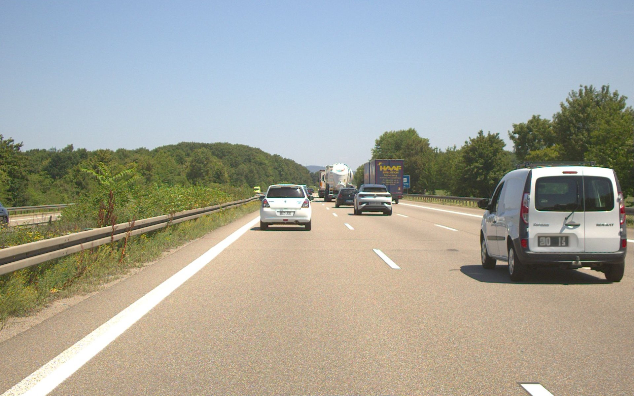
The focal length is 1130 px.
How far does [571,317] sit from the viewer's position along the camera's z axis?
43.0ft

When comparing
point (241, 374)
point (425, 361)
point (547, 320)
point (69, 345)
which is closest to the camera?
point (241, 374)

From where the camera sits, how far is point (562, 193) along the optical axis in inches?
636

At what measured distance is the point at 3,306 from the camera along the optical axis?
1240cm

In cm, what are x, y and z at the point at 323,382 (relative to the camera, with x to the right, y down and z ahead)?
(7, 145, 873)

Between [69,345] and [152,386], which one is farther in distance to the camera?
[69,345]

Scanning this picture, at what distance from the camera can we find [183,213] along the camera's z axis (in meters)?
30.1

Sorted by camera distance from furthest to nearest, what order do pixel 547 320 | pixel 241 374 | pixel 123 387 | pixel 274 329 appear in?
pixel 547 320 > pixel 274 329 > pixel 241 374 > pixel 123 387

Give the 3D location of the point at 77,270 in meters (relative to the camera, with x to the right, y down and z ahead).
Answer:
(-3.44, 1.11, 16.40)

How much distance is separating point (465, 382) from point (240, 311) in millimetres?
5291

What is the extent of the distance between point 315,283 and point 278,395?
9.53m

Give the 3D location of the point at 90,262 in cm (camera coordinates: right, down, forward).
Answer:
(-346, 106, 1742)

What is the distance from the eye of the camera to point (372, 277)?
1880 centimetres

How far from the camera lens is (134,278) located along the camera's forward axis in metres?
18.3

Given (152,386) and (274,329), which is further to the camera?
(274,329)

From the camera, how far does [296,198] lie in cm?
3534

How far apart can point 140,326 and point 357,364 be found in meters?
3.32

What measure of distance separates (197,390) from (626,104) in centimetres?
6709

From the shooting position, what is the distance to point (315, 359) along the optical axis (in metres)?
9.96

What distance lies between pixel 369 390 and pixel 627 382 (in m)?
2.05

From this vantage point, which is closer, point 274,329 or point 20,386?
point 20,386

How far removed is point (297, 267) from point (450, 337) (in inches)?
388

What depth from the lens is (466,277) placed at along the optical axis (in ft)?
62.4
